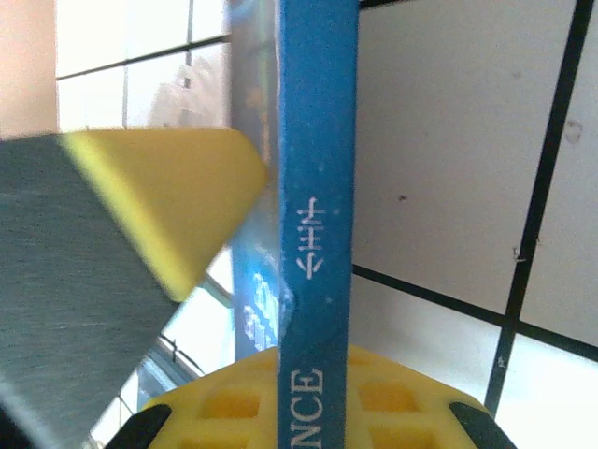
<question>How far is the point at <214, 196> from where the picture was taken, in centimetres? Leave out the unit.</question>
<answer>7.1</answer>
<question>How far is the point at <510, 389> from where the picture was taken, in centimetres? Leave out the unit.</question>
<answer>11.0</answer>
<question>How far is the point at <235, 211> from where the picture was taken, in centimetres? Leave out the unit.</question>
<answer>7.4</answer>
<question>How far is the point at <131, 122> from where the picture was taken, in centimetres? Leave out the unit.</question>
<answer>29.1</answer>
